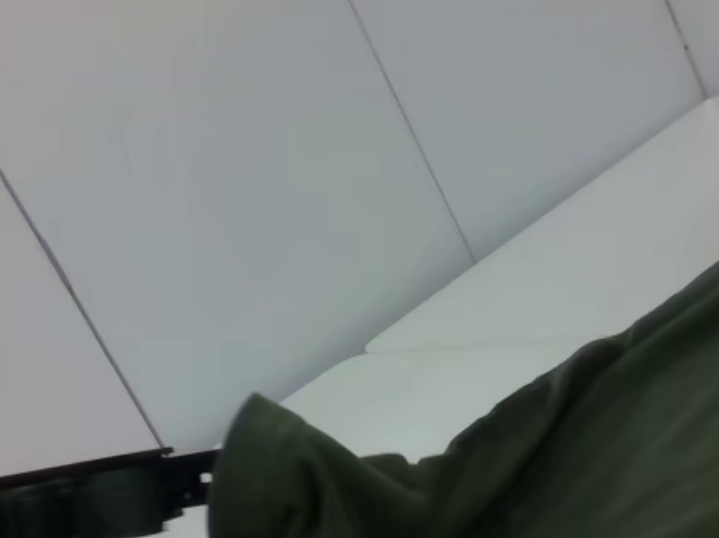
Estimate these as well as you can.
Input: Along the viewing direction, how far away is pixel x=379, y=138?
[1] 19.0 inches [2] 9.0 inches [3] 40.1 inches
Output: [3]
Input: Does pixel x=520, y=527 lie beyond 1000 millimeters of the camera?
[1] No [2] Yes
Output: [1]
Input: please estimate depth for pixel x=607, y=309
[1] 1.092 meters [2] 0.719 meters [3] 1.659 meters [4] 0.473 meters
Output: [2]
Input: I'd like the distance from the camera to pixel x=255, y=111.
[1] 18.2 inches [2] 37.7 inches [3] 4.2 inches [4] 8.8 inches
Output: [2]
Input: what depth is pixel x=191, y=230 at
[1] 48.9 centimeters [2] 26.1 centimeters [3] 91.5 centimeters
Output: [3]
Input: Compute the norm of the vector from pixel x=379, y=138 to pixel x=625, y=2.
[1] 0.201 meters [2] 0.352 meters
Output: [2]
